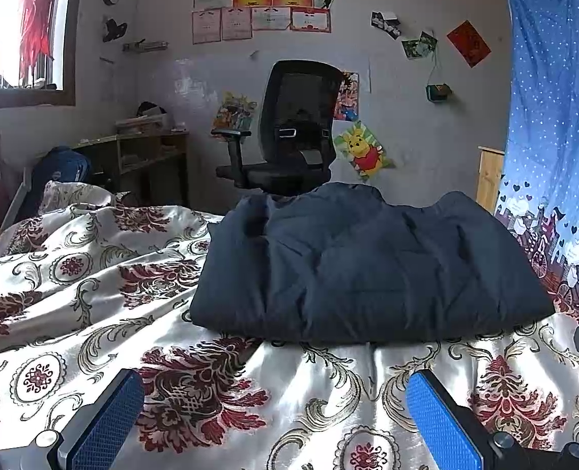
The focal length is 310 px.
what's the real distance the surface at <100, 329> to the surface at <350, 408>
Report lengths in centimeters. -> Roughly 31.1 cm.
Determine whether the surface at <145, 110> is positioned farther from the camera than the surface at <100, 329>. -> Yes.
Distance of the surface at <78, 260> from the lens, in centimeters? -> Roughly 42.7 cm.
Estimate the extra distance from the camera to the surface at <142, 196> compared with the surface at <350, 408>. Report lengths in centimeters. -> Roughly 176.1 cm.
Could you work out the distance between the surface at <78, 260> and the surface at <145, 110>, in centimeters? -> Roughly 170.7 cm.
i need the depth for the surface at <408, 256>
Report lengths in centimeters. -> Roughly 37.7 cm.
